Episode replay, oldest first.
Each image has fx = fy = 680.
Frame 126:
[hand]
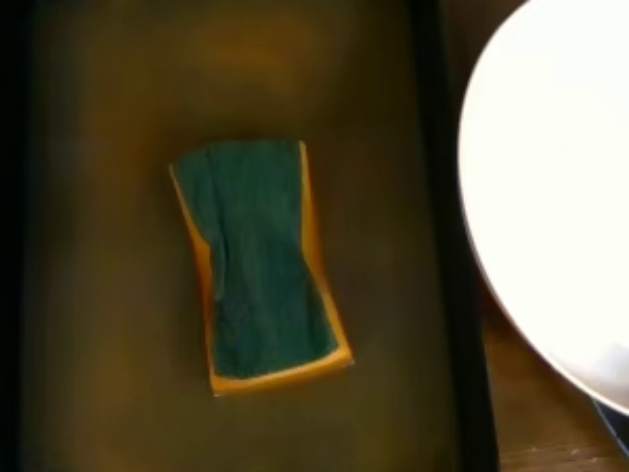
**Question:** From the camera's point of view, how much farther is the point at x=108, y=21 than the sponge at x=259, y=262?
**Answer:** approximately 67 mm

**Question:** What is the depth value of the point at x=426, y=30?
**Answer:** approximately 311 mm

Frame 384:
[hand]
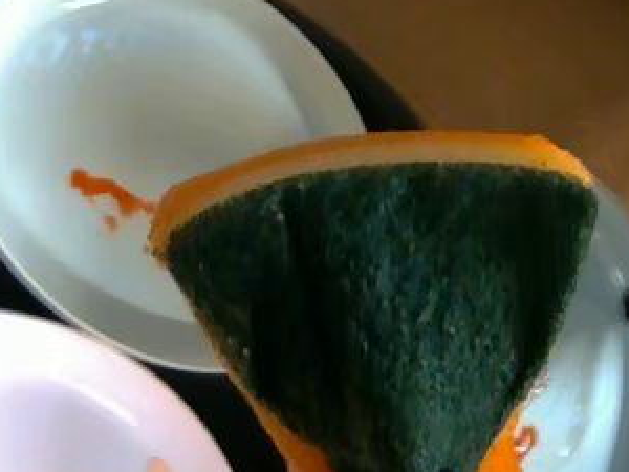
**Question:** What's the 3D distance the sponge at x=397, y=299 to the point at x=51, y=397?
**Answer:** approximately 191 mm

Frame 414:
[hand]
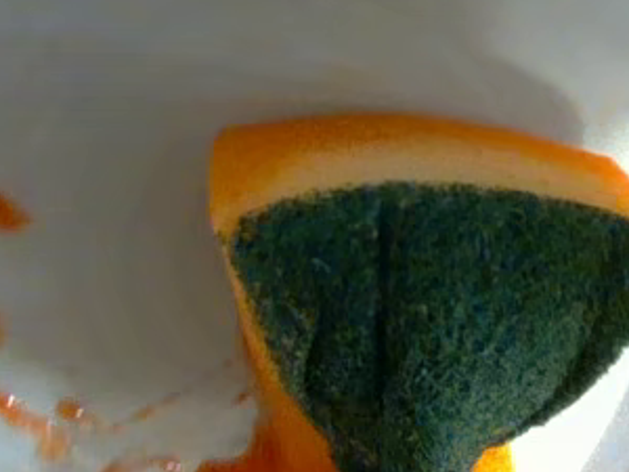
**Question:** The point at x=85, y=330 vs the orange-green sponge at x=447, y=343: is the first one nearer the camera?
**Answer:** no

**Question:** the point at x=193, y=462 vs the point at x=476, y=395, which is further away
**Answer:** the point at x=193, y=462

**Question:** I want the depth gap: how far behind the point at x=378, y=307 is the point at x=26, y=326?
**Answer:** approximately 23 mm

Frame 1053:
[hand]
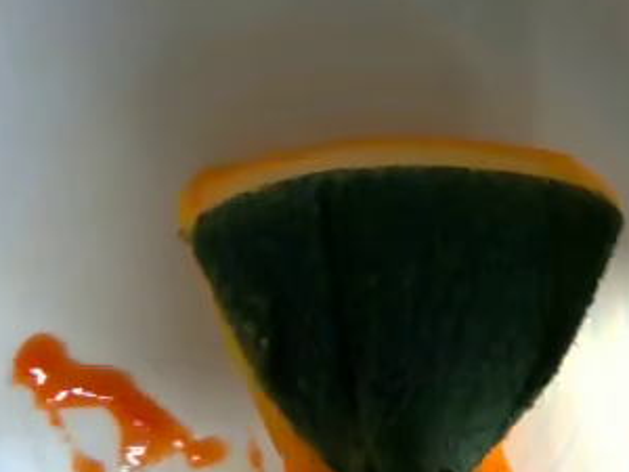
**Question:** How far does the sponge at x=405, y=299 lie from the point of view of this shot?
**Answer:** approximately 85 mm

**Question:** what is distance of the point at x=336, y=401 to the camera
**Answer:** approximately 85 mm

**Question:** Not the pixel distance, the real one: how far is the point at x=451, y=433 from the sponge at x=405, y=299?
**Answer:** approximately 18 mm

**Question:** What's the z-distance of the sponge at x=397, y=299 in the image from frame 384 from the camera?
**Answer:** approximately 85 mm

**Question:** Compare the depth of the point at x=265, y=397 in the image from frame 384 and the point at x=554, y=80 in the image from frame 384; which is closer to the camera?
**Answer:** the point at x=265, y=397 in the image from frame 384

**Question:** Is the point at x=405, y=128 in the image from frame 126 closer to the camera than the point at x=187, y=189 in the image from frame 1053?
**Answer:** no

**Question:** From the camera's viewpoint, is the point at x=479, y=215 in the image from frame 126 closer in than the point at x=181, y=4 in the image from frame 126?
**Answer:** yes

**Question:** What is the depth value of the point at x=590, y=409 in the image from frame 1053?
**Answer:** approximately 124 mm

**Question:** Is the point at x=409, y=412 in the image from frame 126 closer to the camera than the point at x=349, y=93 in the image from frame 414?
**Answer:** no

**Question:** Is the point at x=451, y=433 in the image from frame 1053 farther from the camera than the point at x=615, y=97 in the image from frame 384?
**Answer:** no

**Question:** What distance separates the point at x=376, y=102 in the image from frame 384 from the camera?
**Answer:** approximately 381 mm

